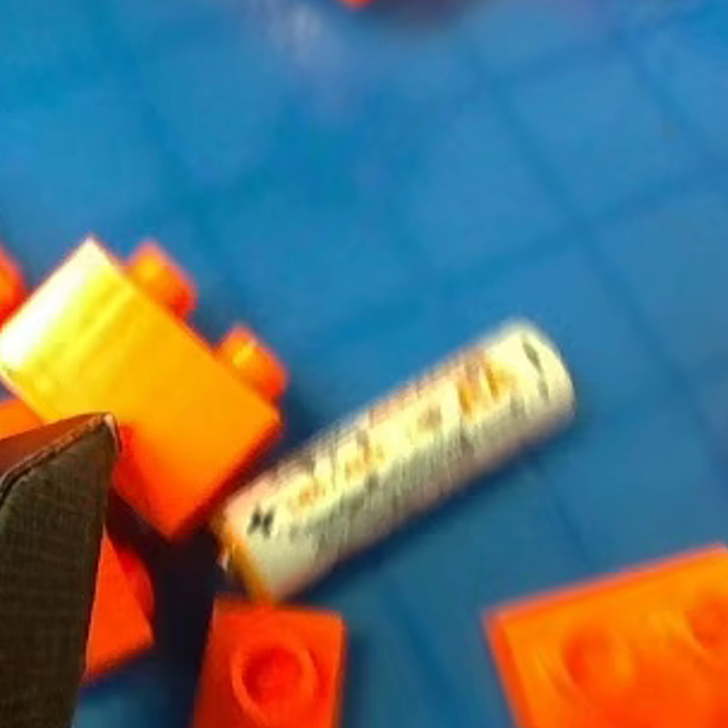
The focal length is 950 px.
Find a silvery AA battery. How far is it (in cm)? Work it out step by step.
Position in the image: (374, 470)
Opposite edges: (226, 564), (559, 356)
Size in pixels = √((559 - 226)² + (564 - 356)²) = 393 px
Physical size ≈ 4.8 cm
Distance from the camera = focal length × physical size / size in pixels = 950 × 4.8 / 393 = 11.6 cm
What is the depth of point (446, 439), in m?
0.112
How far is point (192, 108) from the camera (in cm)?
13.7
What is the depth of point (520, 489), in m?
0.124
